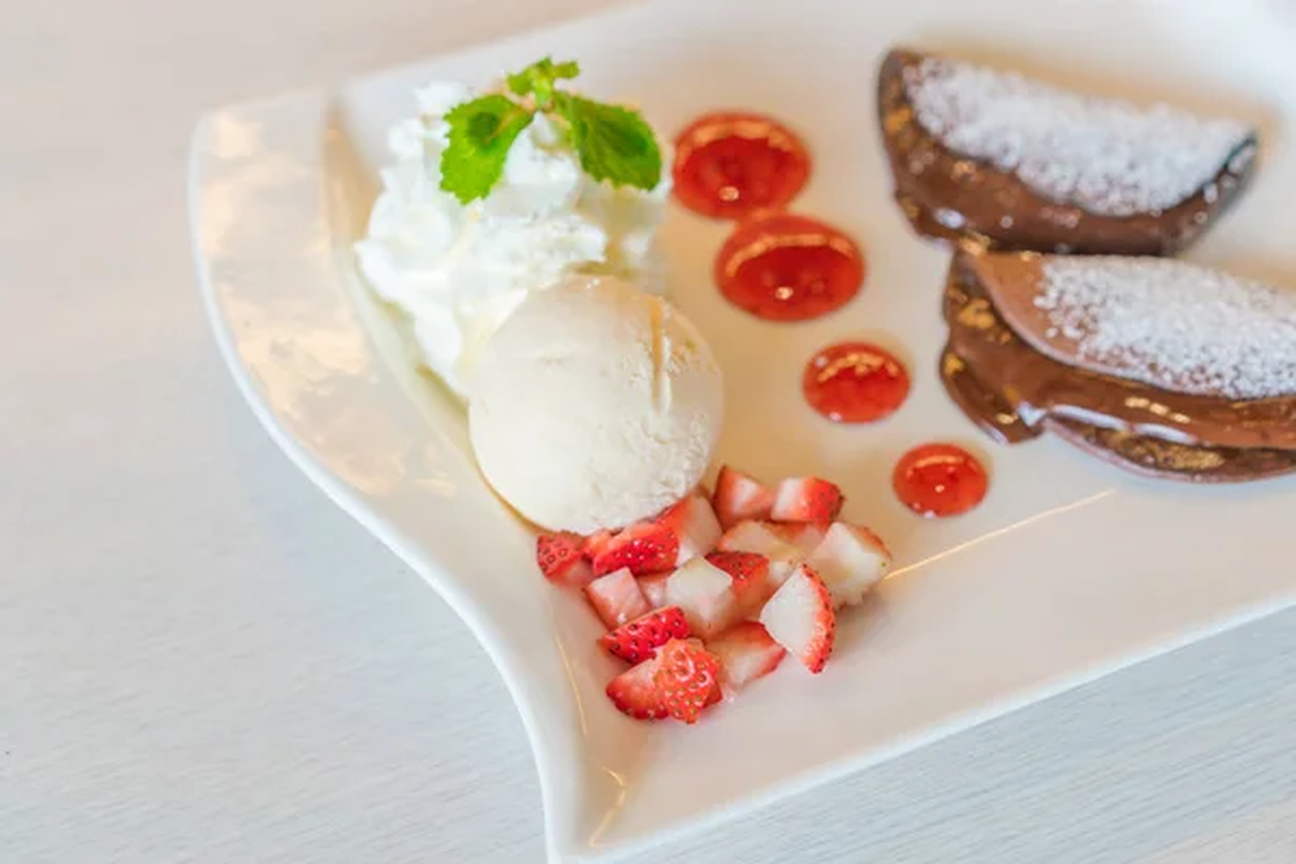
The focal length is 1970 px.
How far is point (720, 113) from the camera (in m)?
0.474
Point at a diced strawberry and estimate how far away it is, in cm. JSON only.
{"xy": [802, 618], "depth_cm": 36.4}
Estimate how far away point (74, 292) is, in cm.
44.8
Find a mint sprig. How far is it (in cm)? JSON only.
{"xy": [515, 111], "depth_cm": 40.5}
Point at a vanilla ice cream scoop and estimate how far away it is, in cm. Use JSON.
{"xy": [595, 407], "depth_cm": 38.5}
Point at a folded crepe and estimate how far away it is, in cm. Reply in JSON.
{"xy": [1053, 163], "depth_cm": 44.8}
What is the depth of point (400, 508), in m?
0.382
